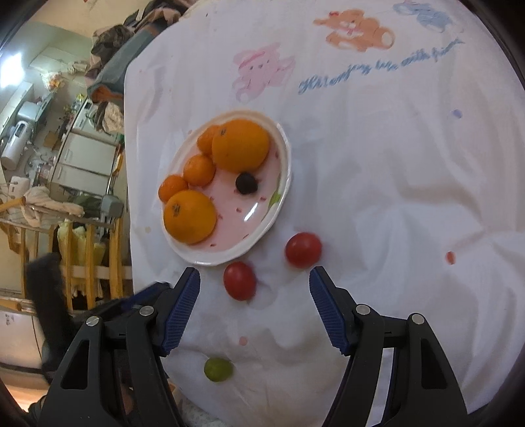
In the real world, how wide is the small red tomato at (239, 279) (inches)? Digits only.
1.3
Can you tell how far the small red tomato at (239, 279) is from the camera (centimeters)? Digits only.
18.8
